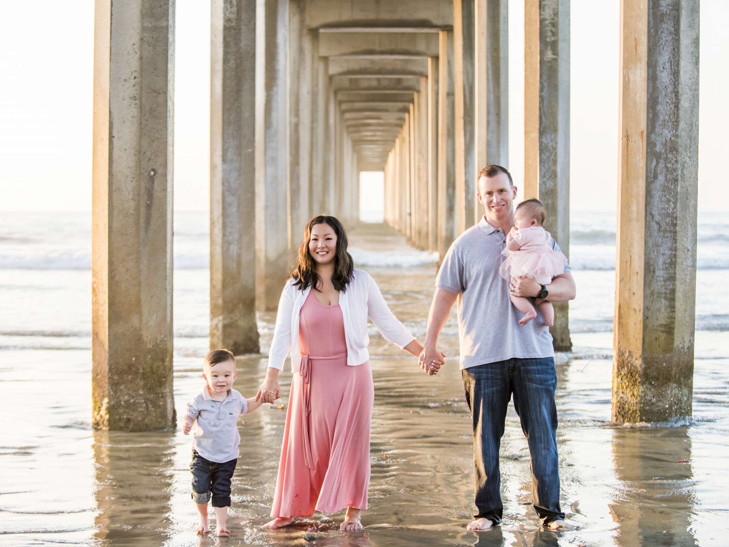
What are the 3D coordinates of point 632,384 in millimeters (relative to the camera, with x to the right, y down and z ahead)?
(1779, 736, 5626)

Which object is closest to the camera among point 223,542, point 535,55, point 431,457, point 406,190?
point 223,542

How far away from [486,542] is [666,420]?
2578 mm

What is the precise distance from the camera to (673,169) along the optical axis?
5442mm

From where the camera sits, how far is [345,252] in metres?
3.84

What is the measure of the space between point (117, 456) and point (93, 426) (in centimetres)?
77

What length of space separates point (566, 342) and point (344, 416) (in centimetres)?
585

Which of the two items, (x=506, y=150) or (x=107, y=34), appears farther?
(x=506, y=150)

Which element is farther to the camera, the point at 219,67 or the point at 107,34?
the point at 219,67

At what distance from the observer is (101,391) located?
5.55 metres

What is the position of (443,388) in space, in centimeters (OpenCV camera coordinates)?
(67, 98, 722)

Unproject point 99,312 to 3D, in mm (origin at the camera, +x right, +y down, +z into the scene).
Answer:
(-1691, 247, 5476)

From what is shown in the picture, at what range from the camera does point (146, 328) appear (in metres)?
5.49

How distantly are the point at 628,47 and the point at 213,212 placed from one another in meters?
4.75

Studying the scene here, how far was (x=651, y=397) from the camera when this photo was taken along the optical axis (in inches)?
220

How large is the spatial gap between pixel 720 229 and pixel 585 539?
43812 millimetres

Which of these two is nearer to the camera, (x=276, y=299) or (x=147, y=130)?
(x=147, y=130)

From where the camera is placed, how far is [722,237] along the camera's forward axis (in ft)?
131

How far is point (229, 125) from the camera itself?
879cm

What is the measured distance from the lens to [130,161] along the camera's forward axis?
5.39 m

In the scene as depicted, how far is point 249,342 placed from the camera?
9112 mm

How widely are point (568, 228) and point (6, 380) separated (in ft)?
18.8

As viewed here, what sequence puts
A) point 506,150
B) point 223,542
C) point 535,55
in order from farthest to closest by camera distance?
point 506,150, point 535,55, point 223,542
